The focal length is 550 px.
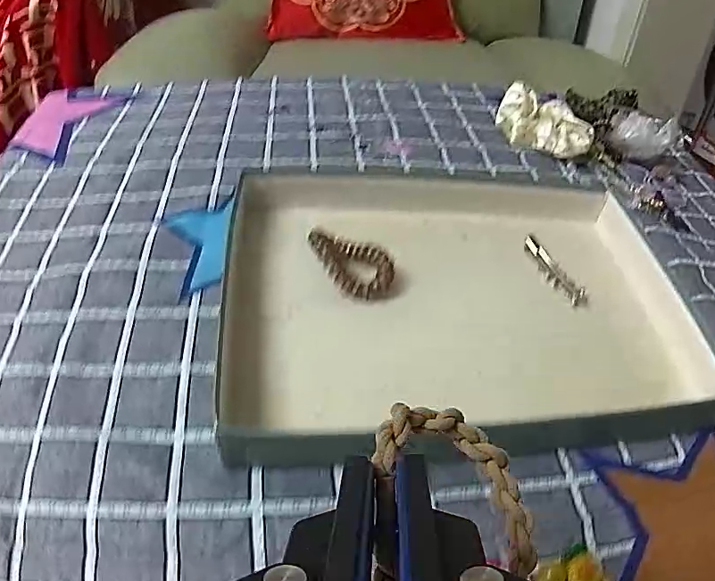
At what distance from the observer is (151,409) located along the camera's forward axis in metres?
0.27

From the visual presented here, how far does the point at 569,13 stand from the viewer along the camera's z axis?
4.155ft

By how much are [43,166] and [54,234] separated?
112 mm

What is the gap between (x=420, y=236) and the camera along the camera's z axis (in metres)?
0.38

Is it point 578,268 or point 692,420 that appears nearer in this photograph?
point 692,420

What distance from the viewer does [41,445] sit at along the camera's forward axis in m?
0.24

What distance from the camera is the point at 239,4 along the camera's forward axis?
1.15m

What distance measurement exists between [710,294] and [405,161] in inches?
11.03

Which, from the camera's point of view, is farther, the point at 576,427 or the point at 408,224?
the point at 408,224

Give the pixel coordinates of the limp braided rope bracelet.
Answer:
(453, 461)

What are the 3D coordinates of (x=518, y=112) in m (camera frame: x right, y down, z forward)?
(0.157, -0.178, 0.511)

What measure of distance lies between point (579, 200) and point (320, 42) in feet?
2.56

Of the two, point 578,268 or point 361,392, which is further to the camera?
point 578,268

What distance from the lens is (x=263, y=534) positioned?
223 millimetres

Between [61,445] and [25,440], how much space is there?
2.2 cm

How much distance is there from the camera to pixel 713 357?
0.29 m

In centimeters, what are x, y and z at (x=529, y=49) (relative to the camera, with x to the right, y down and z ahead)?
(36.7, -53.2, 108.2)

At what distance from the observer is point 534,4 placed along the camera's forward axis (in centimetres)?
121.1
